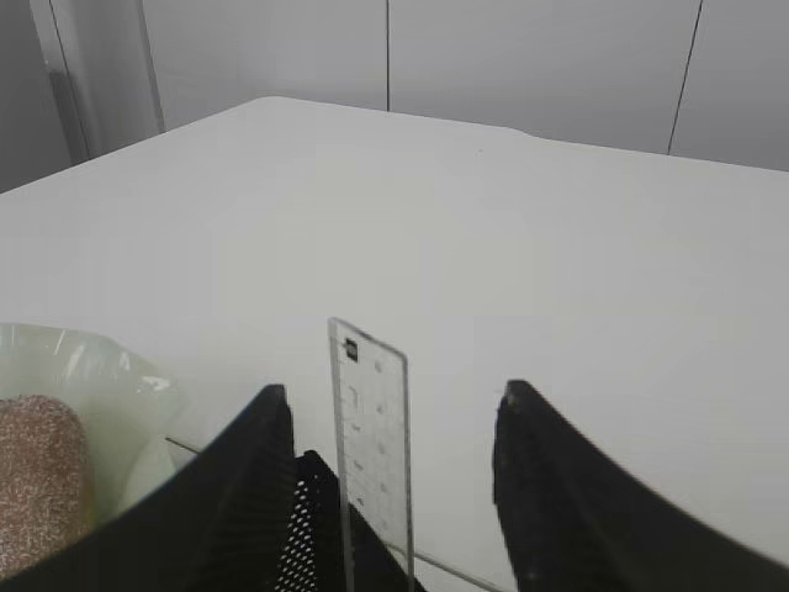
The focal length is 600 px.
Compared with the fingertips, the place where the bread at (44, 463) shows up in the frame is lower.
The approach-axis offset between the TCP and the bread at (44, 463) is 8.5 cm.
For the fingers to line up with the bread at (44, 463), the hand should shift 13.1 cm to the left.
